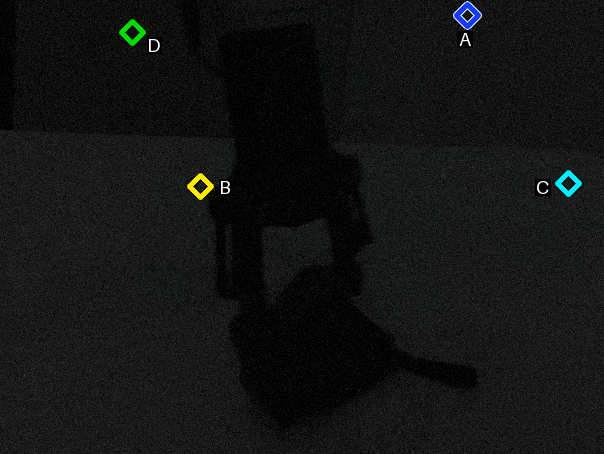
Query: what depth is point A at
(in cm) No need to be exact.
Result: The camera is 137 centimeters from point A.
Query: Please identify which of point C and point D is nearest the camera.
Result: Looks like point C.
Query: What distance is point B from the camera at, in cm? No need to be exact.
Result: The camera is 66 centimeters from point B.
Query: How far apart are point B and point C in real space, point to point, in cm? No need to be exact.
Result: Close to 34 centimeters.
